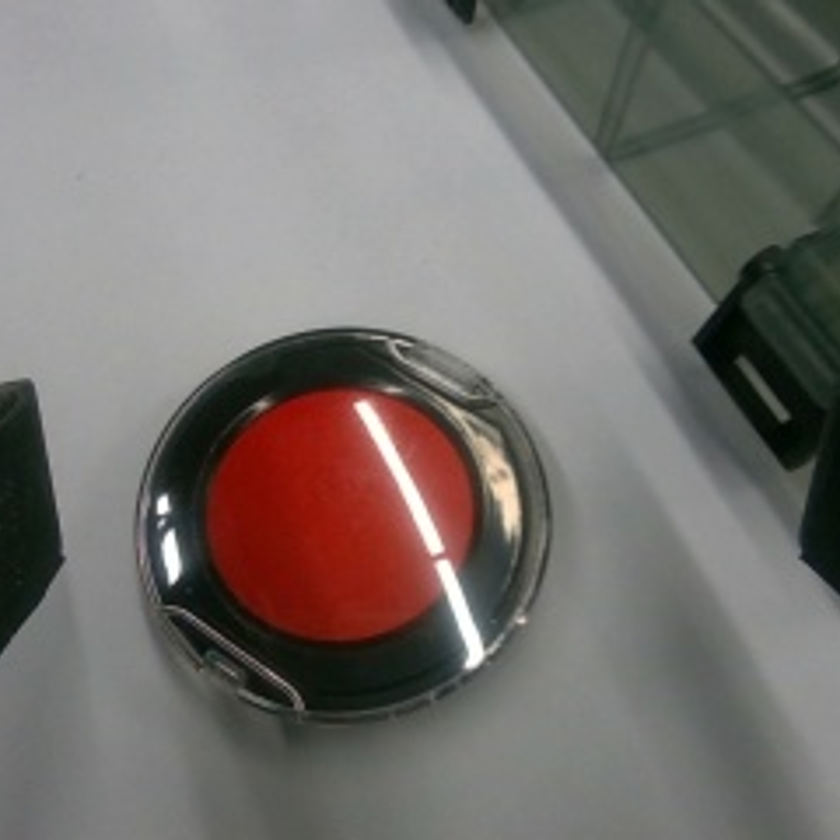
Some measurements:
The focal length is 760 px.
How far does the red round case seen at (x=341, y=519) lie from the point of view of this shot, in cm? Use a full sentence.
Relative to the camera, the red round case seen at (x=341, y=519) sits at a depth of 11.6 cm.
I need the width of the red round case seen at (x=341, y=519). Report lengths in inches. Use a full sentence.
From the image, the width of the red round case seen at (x=341, y=519) is estimated at 2.4 in.
